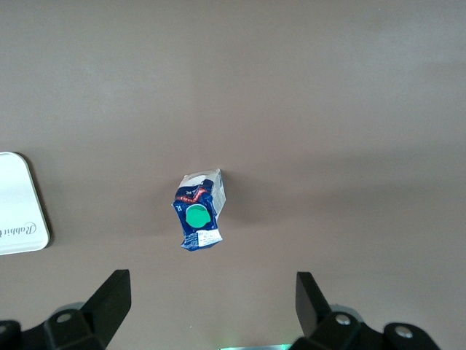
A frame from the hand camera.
does the tool need to go right to center on the milk located at x=199, y=211
Format: JSON
Answer: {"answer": false}
Looking down the gripper's axis, how far ahead of the tips is the milk located at x=199, y=211 in m? Format: JSON
Answer: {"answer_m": 0.235}
